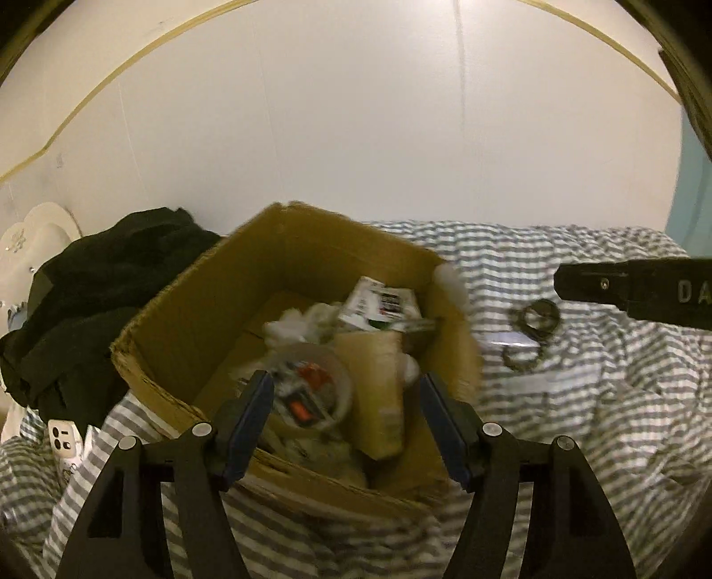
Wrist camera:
Input: between the surface at <545, 150> and the surface at <219, 479> which is further from camera
Format: JSON
Output: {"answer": "surface at <545, 150>"}
Input: between the surface at <330, 537> and the surface at <556, 380> which is further from camera
Format: JSON
Output: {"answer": "surface at <556, 380>"}
Input: between the surface at <328, 145> and the surface at <495, 337> which is further from camera
Format: JSON
Output: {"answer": "surface at <328, 145>"}
Input: What's the camera's distance to the surface at <387, 327>? Use mm. Format: JSON
Output: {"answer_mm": 292}
